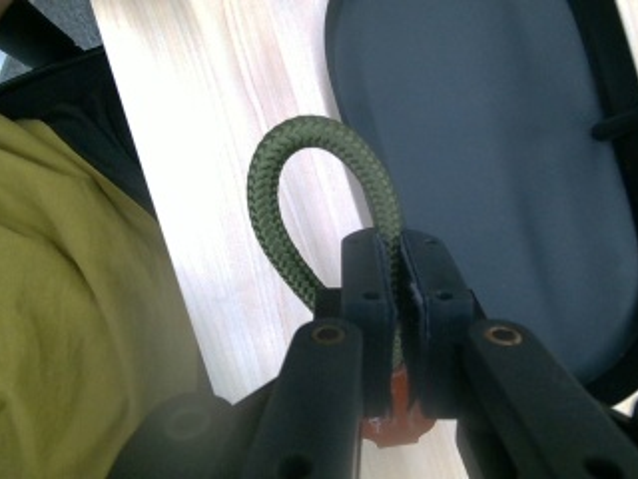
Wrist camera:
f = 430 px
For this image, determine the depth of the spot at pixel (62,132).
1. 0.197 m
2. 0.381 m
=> 2. 0.381 m
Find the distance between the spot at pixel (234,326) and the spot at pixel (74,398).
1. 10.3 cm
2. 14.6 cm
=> 2. 14.6 cm
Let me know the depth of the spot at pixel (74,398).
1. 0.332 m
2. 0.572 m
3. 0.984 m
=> 1. 0.332 m
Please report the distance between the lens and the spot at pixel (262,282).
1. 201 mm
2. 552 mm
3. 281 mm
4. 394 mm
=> 3. 281 mm
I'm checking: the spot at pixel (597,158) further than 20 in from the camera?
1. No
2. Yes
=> 1. No
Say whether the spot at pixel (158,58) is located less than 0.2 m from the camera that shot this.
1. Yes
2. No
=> 2. No
